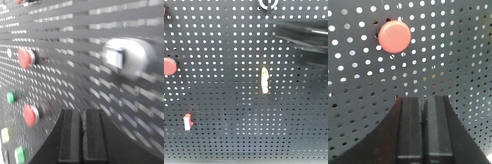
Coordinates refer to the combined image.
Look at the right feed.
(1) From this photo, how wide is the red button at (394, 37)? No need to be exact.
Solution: My estimate is 39 millimeters.
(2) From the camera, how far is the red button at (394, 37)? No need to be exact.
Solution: The depth is 225 millimeters.
